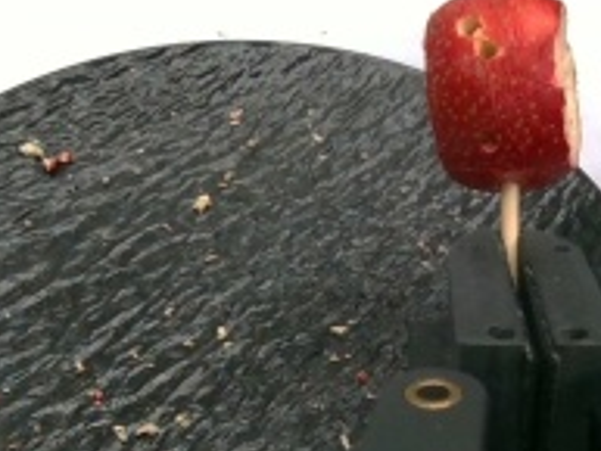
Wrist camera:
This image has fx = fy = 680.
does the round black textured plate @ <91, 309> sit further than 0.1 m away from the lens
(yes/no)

yes

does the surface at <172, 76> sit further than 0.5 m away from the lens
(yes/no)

no

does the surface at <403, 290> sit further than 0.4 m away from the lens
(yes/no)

no

